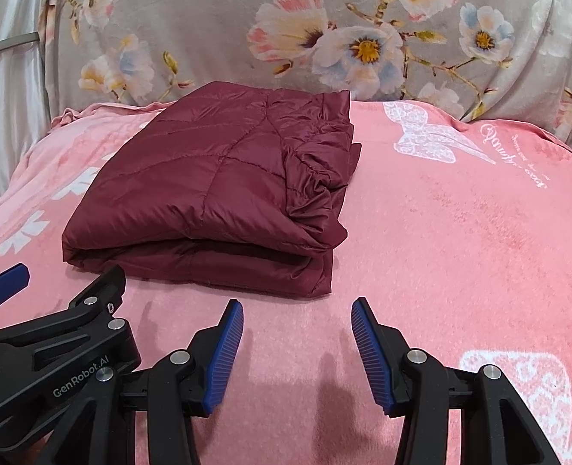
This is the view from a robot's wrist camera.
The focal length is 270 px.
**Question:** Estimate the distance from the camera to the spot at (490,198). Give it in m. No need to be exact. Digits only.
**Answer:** 0.27

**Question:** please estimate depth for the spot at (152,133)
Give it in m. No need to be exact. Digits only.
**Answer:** 0.24

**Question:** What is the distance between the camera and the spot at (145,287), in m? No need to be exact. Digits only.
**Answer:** 0.19

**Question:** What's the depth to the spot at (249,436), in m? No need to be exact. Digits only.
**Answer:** 0.10

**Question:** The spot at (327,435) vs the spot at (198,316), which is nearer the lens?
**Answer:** spot at (327,435)

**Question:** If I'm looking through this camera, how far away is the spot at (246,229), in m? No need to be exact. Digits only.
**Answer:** 0.15

